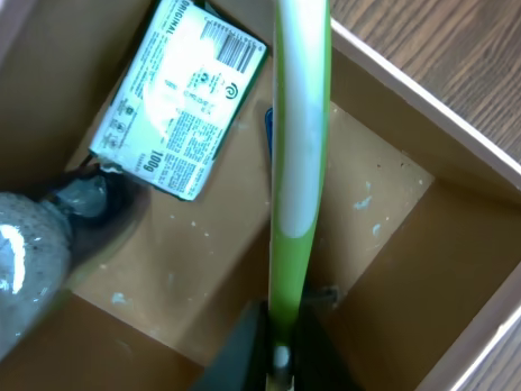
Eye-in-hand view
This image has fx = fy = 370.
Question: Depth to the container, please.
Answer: Close to 0.175 m.

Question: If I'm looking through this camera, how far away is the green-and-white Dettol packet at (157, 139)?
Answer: Somewhere near 0.177 m.

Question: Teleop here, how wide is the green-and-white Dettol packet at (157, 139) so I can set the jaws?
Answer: About 0.052 m across.

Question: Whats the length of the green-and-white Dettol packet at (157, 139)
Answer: Somewhere around 0.085 m.

